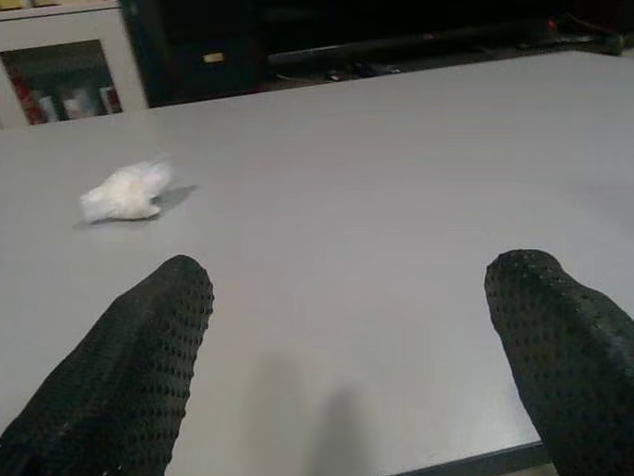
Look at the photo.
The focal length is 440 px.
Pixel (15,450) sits 5.2 cm from the camera.
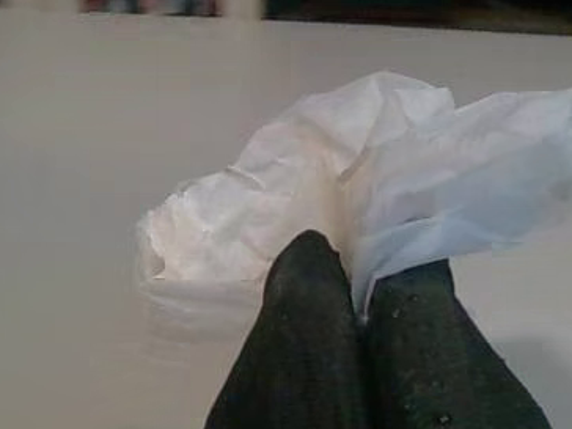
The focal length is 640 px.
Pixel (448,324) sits 6.8 cm from the camera.
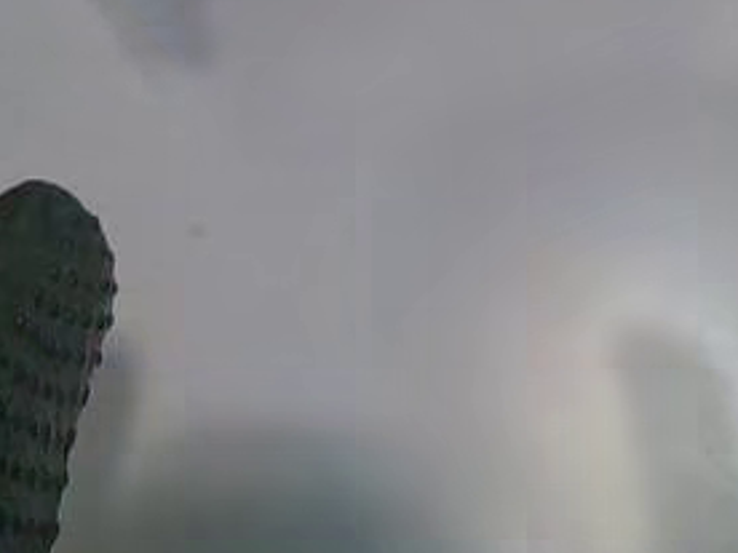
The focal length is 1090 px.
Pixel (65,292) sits 8.8 cm from the camera.
